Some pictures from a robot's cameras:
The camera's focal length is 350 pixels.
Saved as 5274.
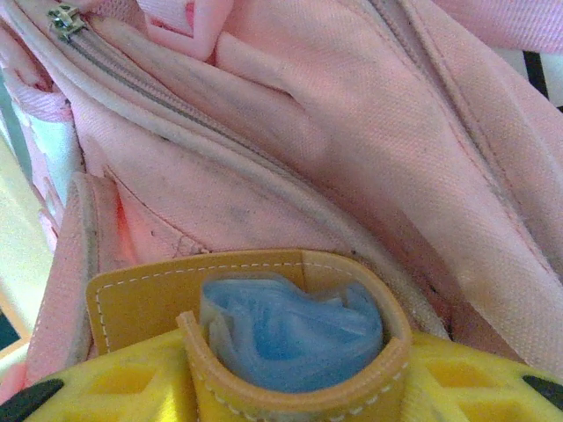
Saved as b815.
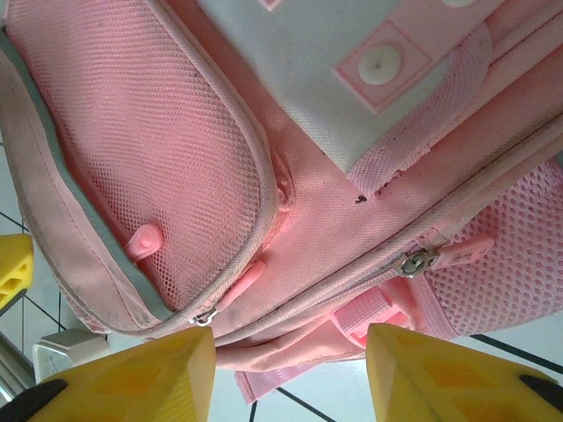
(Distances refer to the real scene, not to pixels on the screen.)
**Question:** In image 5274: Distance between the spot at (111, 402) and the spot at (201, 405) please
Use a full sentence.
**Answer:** A string stretched from the spot at (111, 402) to the spot at (201, 405) would measure 1.7 centimeters.

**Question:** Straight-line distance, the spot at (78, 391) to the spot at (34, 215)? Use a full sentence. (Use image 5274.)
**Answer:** Taking depth into account, the spot at (78, 391) and the spot at (34, 215) are 63.3 centimeters apart.

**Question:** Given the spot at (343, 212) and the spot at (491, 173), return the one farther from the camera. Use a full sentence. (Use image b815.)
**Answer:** As for the spot at (343, 212) and the spot at (491, 173), the farther away is the spot at (343, 212).

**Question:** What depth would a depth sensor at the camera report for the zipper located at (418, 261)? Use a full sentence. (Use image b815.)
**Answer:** By my estimate, the zipper located at (418, 261) is 12.9 centimeters from the camera.

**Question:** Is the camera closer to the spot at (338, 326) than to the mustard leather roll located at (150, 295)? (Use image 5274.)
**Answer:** Yes.

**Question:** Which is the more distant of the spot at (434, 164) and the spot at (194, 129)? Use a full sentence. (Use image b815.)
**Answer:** Comparing the spot at (434, 164) with the spot at (194, 129), the object at greater depth is the spot at (194, 129).

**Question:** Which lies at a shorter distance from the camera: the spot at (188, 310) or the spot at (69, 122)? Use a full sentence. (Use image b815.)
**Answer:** The spot at (188, 310) and the spot at (69, 122) differ in depth, and the closer of them is the spot at (188, 310).

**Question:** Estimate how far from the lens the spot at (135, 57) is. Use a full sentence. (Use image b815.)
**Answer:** The camera sees the spot at (135, 57) at a depth of 15.3 centimeters.

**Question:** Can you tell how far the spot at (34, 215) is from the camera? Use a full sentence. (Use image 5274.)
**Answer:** Seen from the camera, the spot at (34, 215) lies at a depth of 57.2 centimeters.

